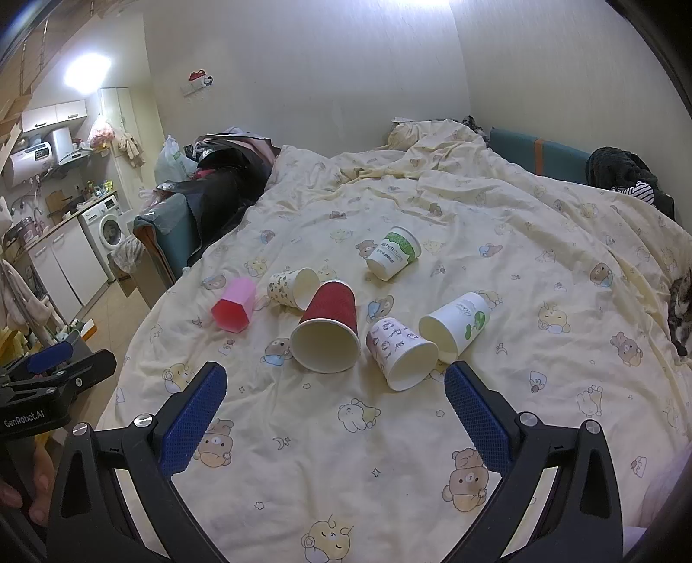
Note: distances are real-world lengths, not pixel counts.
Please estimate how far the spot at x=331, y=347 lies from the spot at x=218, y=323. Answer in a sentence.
A string stretched from the spot at x=331, y=347 to the spot at x=218, y=323 would measure 21.2 centimeters.

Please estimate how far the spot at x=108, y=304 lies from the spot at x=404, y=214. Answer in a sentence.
A string stretched from the spot at x=108, y=304 to the spot at x=404, y=214 would measure 237.0 centimeters.

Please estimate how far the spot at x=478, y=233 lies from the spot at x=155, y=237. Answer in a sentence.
A string stretched from the spot at x=478, y=233 to the spot at x=155, y=237 would measure 74.0 centimeters.

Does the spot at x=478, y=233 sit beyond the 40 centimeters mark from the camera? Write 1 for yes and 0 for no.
1

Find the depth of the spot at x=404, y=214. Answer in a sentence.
The image puts the spot at x=404, y=214 at a depth of 69.2 centimeters.

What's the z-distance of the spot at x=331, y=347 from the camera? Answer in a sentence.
The distance between the camera and the spot at x=331, y=347 comes out to 32.5 centimeters.

